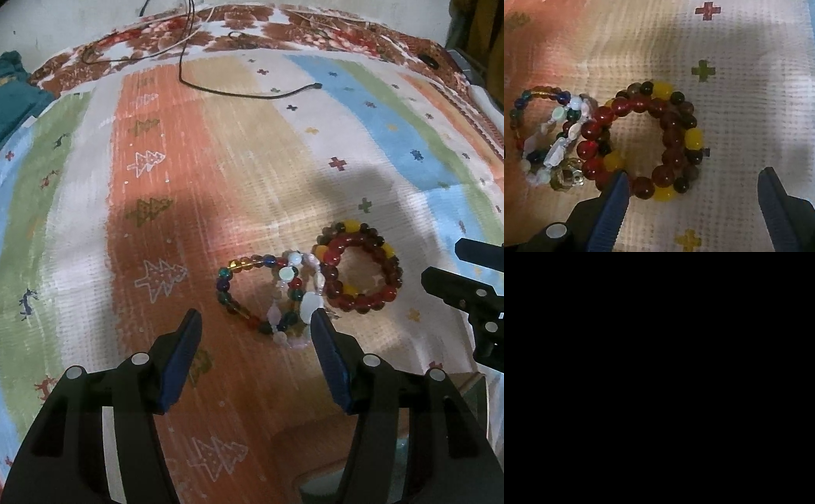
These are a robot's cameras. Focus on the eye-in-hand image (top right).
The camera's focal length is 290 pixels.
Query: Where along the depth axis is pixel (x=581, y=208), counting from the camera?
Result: 3.8 inches
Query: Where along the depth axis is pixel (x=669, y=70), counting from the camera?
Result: 7.8 inches
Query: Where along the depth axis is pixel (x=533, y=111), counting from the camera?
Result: 8.4 inches
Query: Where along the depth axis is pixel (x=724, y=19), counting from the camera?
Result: 8.0 inches
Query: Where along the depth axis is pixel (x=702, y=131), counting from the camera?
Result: 7.1 inches
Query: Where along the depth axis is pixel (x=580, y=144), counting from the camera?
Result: 7.3 inches
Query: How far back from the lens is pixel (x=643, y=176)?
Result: 6.9 inches
